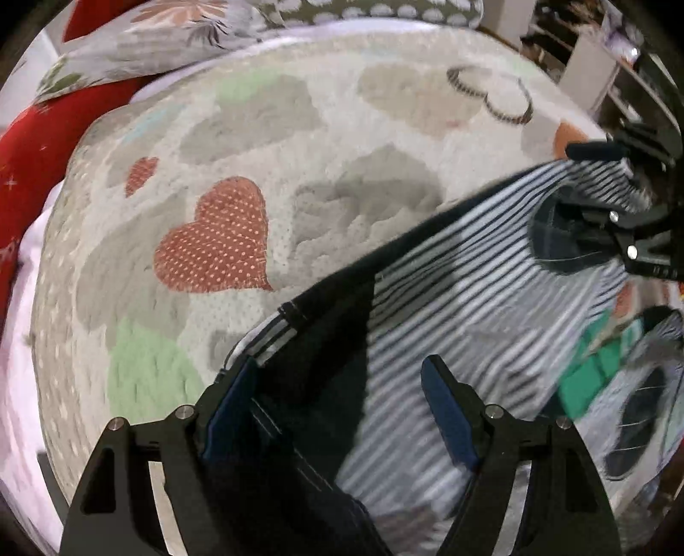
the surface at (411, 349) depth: 13 centimeters.
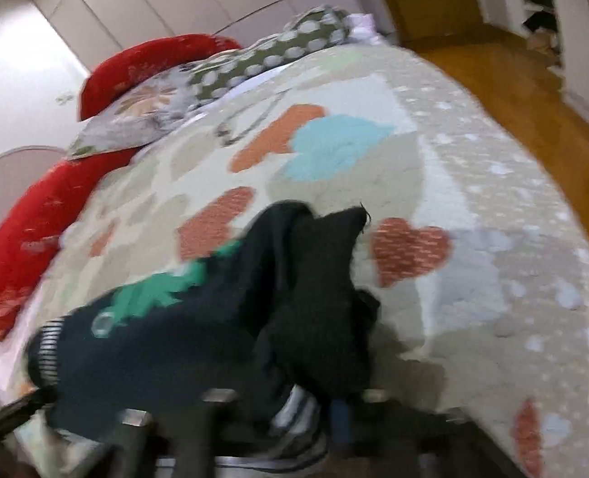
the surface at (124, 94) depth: 67 centimeters.
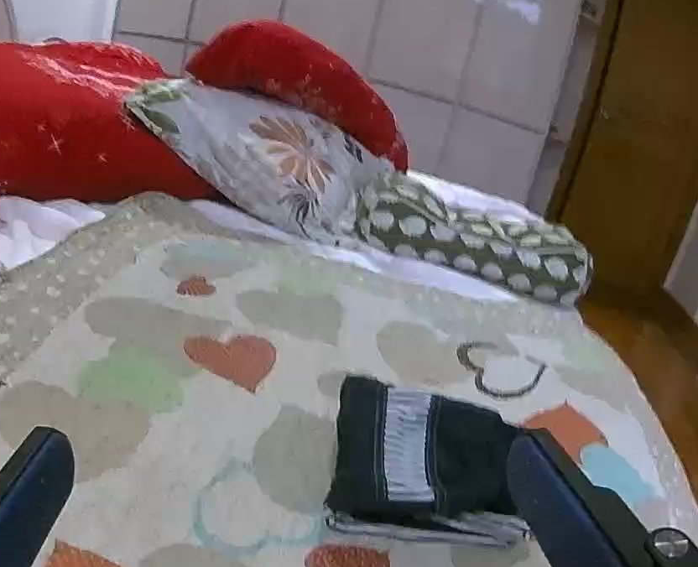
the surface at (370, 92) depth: 103 centimeters.
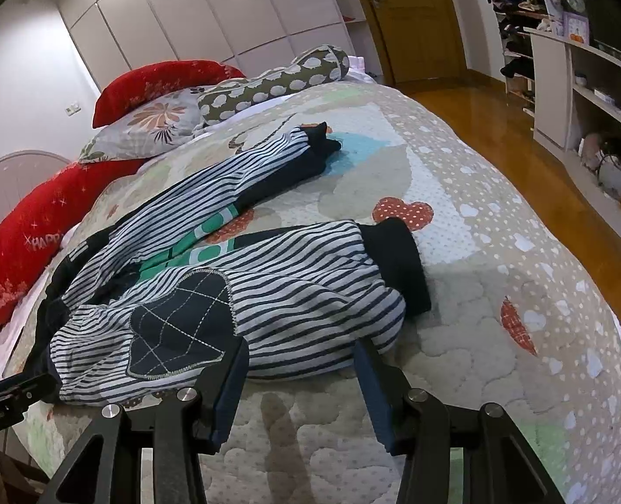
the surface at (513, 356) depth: 10 centimeters.
